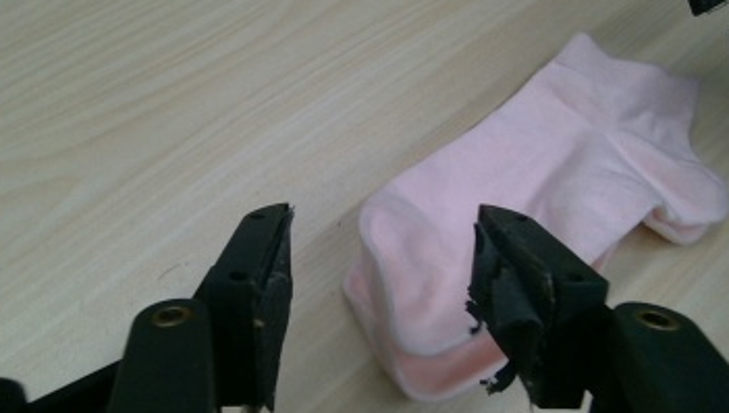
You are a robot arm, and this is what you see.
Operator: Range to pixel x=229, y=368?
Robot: ~0.073 m
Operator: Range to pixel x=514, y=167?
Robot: ~0.193 m
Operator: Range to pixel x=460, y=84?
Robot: ~0.225 m
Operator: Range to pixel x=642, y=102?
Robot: ~0.214 m
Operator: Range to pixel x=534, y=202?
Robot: ~0.186 m
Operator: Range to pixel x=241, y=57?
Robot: ~0.218 m
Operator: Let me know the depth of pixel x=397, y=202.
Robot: ~0.172 m
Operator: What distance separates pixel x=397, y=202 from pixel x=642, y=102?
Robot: ~0.131 m
